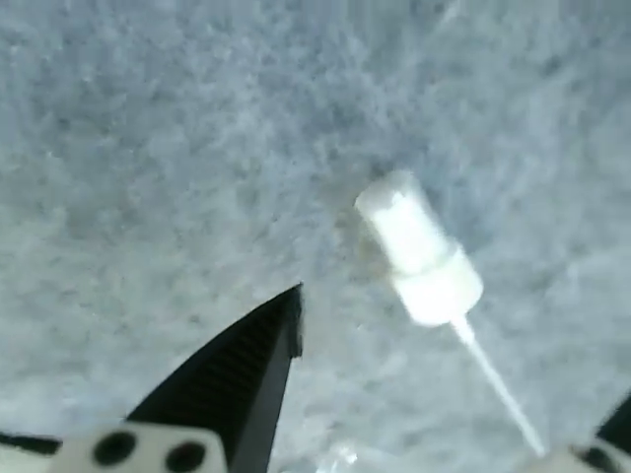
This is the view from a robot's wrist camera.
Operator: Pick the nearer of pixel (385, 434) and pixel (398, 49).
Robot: Pixel (398, 49)
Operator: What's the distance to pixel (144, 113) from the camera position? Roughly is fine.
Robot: ~127mm
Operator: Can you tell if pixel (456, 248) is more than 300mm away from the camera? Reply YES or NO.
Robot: NO
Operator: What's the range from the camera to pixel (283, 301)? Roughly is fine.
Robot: ~127mm
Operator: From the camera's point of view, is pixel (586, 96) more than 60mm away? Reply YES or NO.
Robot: YES
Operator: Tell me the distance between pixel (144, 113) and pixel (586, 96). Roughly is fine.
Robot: ~118mm
